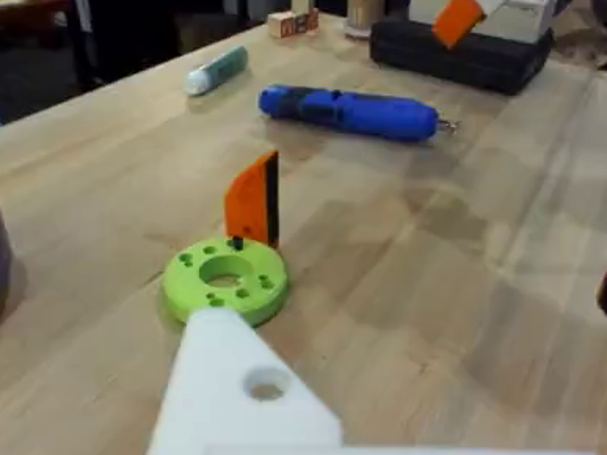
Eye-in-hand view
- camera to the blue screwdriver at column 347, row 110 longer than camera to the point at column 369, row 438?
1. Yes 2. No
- 1.
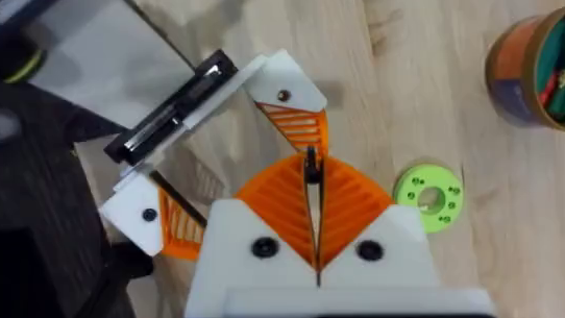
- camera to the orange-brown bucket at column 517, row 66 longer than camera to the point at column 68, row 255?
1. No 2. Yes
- 1.
